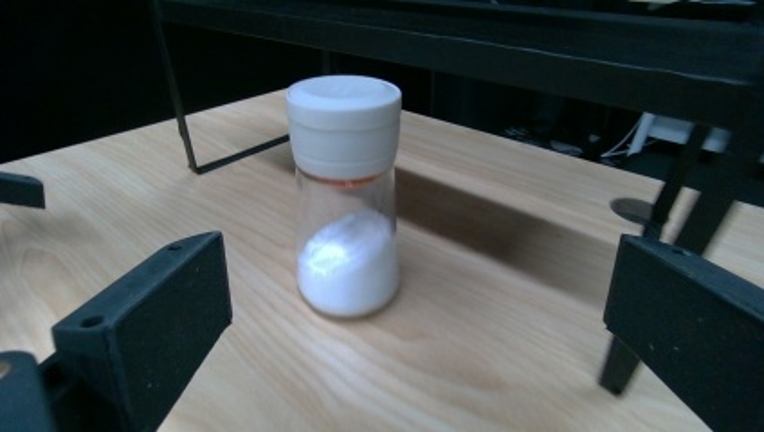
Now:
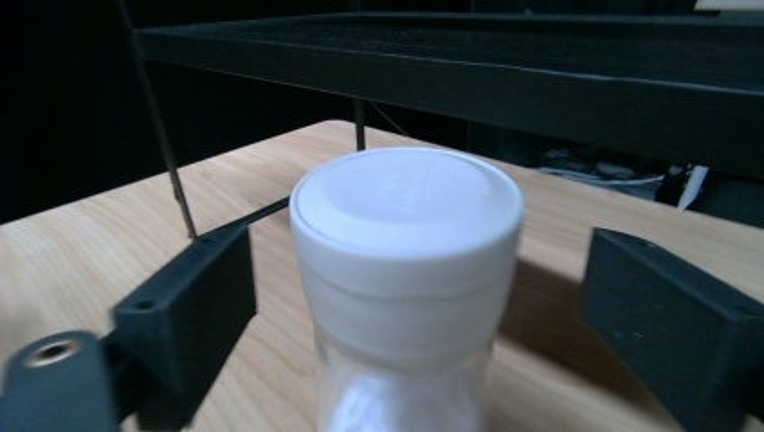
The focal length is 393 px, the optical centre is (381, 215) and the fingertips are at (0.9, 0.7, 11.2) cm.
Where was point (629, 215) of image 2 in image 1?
[532, 159]
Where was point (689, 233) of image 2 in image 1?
[571, 171]
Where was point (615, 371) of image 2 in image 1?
[493, 245]
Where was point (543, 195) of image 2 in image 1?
[471, 145]
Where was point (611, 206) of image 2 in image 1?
[520, 153]
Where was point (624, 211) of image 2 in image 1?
[529, 156]
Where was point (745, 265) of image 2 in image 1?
[598, 189]
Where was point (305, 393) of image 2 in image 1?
[286, 256]
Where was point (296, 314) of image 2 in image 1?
[277, 215]
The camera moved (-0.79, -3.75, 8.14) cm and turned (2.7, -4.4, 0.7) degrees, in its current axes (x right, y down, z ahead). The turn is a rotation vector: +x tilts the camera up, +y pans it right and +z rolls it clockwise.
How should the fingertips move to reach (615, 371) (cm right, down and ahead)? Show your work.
Same point in image 1: (493, 245)
Lens distortion: small
Corrected for the turn = (493, 245) rotated by (-2.7, 4.4, -0.7) degrees = (528, 263)
Shift in y = 263 − 371 = -108 px
Pixels from centre = 263 − 215 = 48 px
Depth = (focal length × move down − pixels from centre × move ahead) / shift = (393 × (-3.75) − 48 × 8.14) / (-108) = (-1473.75 − 390.72) / (-108) = -1864.47 / (-108) = 17.3 cm
Right of the camera ≈ 10.5 cm
Down from the camera ≈ 6.9 cm
From the fingertips = (right, down, depth) − fingertips = (10.5, 6.9, 17.3) − (0.9, 0.7, 11.2) = (9.6, 6.2, 6.1) cm
Between the fingers? no
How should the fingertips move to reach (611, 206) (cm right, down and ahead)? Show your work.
Same point in image 1: (520, 153)
Lens distortion: small
Corrected for the turn = (520, 153) rotated by (-2.7, 4.4, -0.7) degrees = (553, 168)
Shift in x = 553 − 611 = -58 px
Pixels from centre = 553 − 381 = 172 px
Depth = (focal length × move right − pixels from centre × move ahead) / shift = (393 × (-0.79) − 172 × 8.14) / (-58) = (-310.47 − 1400.08) / (-58) = -1710.55 / (-58) = 29.5 cm
Right of the camera = (x − centre x) × depth / focal length = (611 − 381) × 29.5 / 393 = 17.3 cm
Down from the camera = (y − centre y) × depth / focal length = (206 − 215) × 29.5 / 393 = -0.7 cm
From the fingertips = (right, down, depth) − fingertips = (17.3, -0.7, 29.5) − (0.9, 0.7, 11.2) = (16.4, -1.4, 18.3) cm
Between the fingers? no
